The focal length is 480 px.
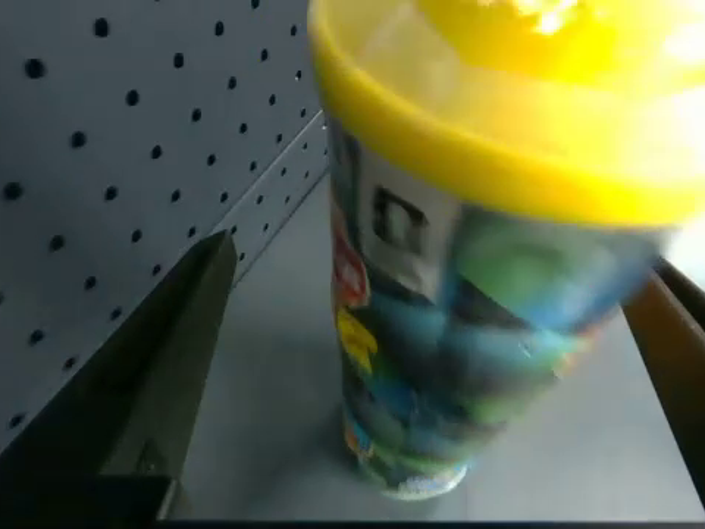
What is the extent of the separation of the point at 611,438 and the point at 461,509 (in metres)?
0.085

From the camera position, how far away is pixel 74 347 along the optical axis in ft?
0.641

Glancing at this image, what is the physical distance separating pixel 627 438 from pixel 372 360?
0.181m

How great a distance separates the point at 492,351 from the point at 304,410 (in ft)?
0.548

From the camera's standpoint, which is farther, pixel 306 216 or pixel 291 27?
pixel 306 216

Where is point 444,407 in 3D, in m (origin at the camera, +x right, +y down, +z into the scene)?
(0.024, 0.038, 0.124)

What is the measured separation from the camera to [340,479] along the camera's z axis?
228 millimetres

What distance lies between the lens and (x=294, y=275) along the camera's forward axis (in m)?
0.296

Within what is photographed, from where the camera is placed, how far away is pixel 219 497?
22.5cm

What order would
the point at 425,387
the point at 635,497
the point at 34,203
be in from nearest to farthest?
1. the point at 425,387
2. the point at 34,203
3. the point at 635,497

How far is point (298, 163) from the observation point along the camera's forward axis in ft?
1.023

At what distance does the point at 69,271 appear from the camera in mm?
181

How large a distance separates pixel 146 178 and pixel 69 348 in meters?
0.073

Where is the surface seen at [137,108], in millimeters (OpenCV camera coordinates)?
(-78, -57, 183)

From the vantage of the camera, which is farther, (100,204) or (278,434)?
(278,434)

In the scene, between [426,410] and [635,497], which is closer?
[426,410]

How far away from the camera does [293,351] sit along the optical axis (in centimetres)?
26.6

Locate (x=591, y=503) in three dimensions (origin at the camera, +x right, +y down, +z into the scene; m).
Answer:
(0.112, 0.112, 0.215)

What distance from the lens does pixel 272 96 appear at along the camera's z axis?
262 mm

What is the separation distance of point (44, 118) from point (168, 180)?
59 millimetres

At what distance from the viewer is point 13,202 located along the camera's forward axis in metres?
0.154

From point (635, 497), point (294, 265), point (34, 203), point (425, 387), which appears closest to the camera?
point (425, 387)

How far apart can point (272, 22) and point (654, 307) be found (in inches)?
8.45
